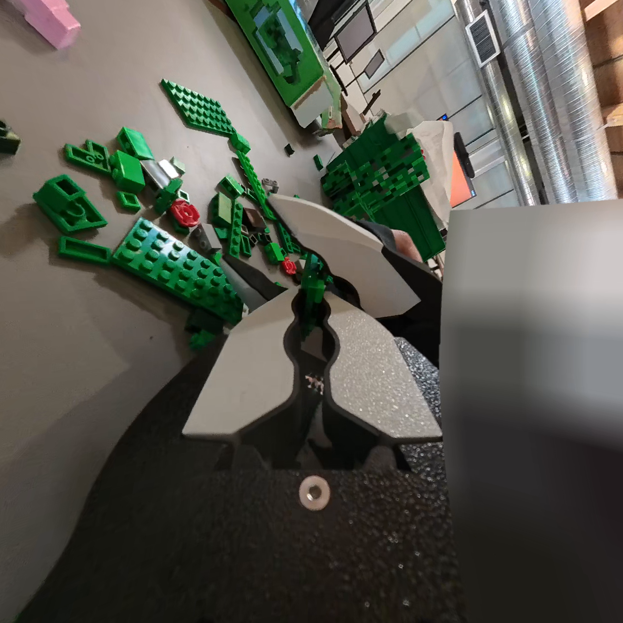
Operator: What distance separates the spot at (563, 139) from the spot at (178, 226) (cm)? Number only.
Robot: 575.8
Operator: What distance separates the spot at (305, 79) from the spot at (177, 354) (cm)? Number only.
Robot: 47.9
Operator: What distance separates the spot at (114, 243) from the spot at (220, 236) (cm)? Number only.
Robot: 6.4
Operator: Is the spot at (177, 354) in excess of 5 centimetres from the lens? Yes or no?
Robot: Yes.
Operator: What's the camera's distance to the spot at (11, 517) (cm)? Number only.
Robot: 6.7
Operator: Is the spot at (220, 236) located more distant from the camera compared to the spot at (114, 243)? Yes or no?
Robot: Yes.
